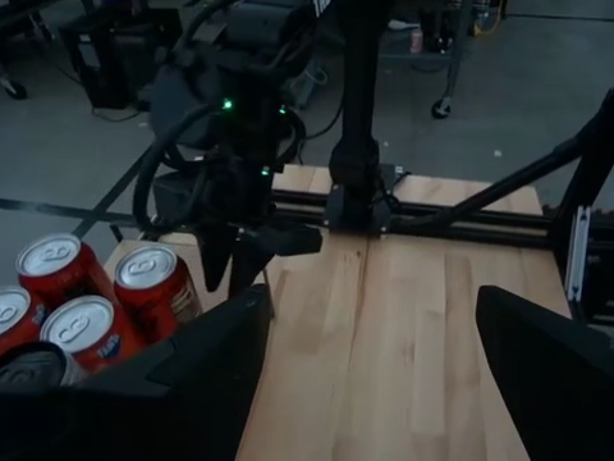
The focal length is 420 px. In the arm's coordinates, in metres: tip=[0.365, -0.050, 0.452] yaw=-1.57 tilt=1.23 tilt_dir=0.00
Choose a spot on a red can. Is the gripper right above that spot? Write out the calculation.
Red can: at (155, 292)
Spot straight below the gripper: below the image
Gap right in the image ≈ -0.166 m
Gap up in the image ≈ 0.168 m
Image right, in the arm's axes = (cos(yaw), sin(yaw)) = (cos(-1.57), sin(-1.57)) = (0.001, -1.000)
Image up, in the arm's axes = (-sin(yaw), cos(yaw)) = (1.000, 0.001)
Move = gap right × image right + gap up × image up = -0.166 × (0.001, -1.000) + 0.168 × (1.000, 0.001) = (0.168, 0.166) m
New position = tip + move = (0.365, -0.050) + (0.168, 0.166) = (0.533, 0.116) m
Length of the move = √(0.168² + 0.166²) = 0.236 m
Lined up (within 0.02 m)? 0.236 ≥ 0.02, so no
